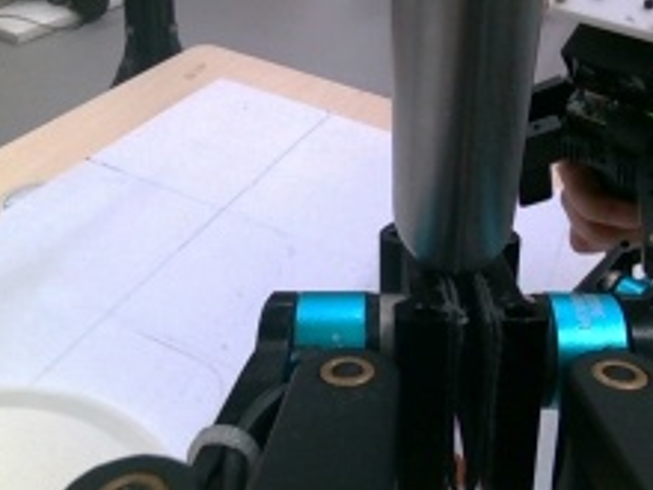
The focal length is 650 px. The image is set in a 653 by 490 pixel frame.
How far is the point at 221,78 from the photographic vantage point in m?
0.723

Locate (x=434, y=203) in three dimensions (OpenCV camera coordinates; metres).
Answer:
(0.015, -0.006, 0.089)

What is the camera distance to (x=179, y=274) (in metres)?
0.448

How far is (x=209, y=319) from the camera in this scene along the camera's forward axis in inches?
16.48

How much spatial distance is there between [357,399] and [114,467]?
24 mm

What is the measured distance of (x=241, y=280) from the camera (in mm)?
448

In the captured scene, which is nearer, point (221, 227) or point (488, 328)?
point (488, 328)

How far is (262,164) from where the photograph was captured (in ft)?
1.849

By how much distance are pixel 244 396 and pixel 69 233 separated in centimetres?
42.9

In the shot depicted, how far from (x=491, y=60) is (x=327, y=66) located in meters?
2.180

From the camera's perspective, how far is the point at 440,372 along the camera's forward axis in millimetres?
81

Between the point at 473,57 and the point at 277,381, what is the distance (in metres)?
0.046

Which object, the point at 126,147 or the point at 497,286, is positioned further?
the point at 126,147

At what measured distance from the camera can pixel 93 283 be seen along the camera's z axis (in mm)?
434

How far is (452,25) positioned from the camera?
0.074 m

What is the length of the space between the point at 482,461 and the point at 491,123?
4.6cm

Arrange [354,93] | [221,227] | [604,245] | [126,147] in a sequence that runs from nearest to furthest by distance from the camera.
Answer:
1. [604,245]
2. [221,227]
3. [126,147]
4. [354,93]

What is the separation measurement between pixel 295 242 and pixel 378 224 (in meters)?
0.071

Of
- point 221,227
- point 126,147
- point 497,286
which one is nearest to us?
point 497,286

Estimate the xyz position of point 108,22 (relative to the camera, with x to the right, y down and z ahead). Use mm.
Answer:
(-750, -771, 2283)

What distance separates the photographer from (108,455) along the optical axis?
1.074 ft

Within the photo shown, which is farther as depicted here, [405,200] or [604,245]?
[604,245]

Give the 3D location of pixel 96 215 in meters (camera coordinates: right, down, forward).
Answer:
(-0.168, -0.022, 0.488)
